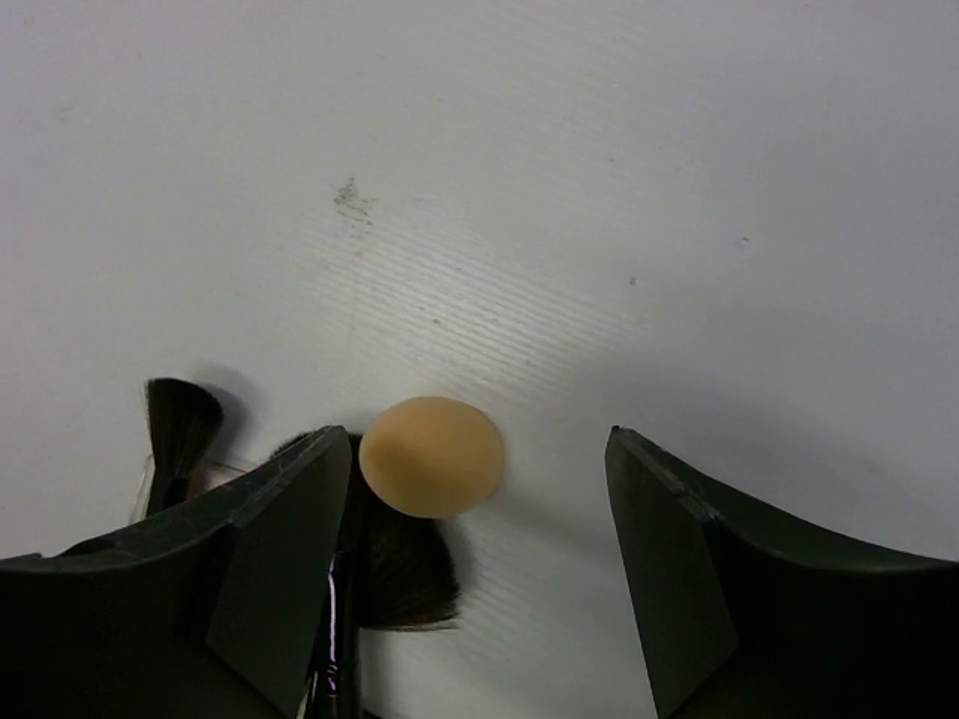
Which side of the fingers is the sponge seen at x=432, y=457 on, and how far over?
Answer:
1.3 centimeters to the left.
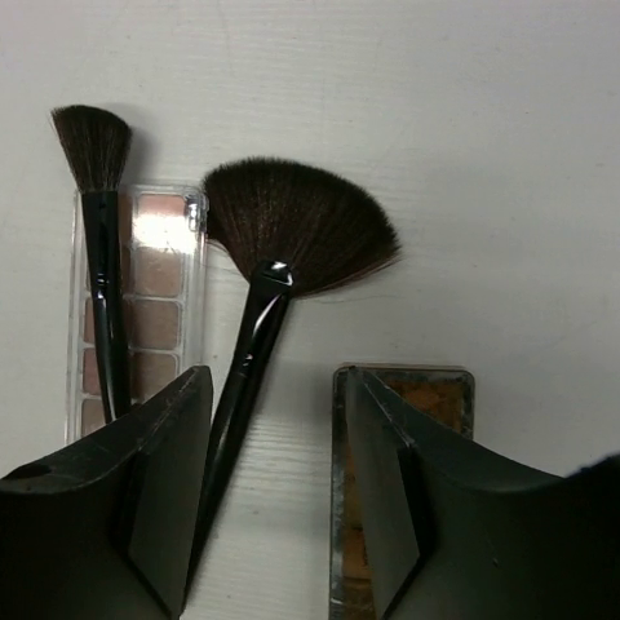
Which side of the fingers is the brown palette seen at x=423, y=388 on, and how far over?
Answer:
5.3 centimeters to the right.
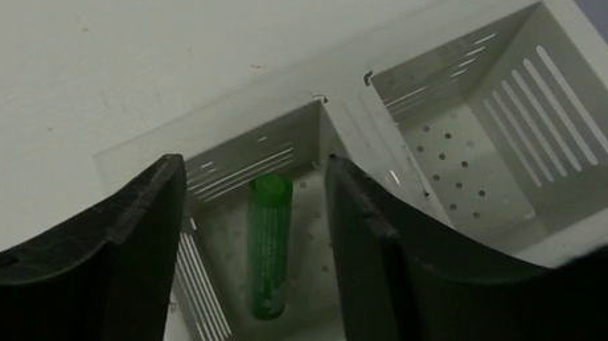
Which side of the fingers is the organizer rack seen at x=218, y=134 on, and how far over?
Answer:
1.2 centimeters to the left.
